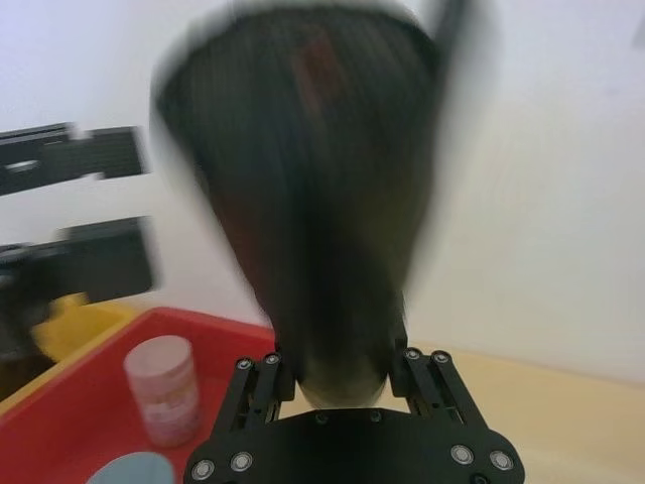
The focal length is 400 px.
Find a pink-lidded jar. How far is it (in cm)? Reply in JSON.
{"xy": [159, 368], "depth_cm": 30.2}
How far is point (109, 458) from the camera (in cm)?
31.8
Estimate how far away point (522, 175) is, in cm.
25.8
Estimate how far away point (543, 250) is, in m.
0.272
